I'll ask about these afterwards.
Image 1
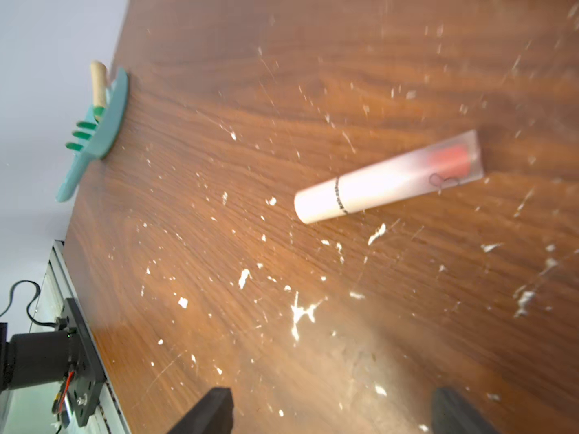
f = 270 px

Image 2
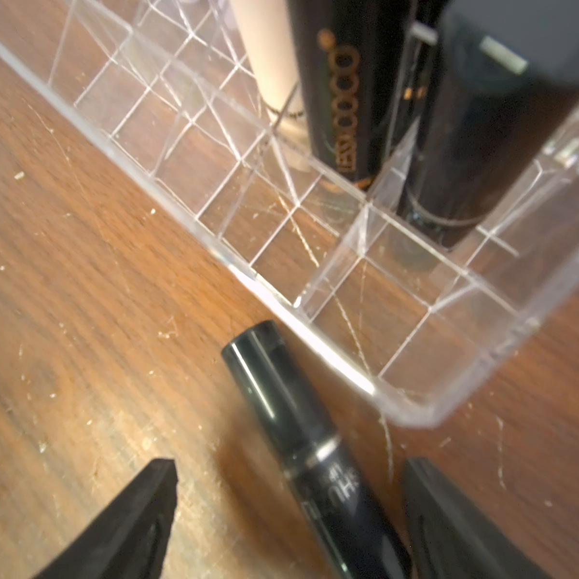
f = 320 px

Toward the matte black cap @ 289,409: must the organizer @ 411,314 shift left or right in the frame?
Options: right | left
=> left
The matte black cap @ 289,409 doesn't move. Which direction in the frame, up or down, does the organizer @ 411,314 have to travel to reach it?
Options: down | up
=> down
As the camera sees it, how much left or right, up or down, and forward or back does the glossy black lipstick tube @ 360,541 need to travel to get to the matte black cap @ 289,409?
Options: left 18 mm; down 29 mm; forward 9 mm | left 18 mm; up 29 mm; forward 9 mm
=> left 18 mm; up 29 mm; forward 9 mm
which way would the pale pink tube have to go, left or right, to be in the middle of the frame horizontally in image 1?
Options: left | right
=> left
